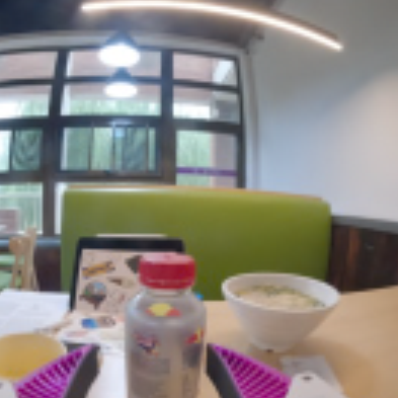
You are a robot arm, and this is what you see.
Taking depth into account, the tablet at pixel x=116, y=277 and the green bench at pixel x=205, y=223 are 0.63 m apart.
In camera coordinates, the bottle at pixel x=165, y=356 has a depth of 0.14 m.
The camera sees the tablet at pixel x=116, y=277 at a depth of 0.53 m.
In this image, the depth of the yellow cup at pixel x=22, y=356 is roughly 0.20 m.
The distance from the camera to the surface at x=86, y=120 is 2.75 m.
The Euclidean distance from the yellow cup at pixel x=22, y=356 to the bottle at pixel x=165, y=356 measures 0.19 m.
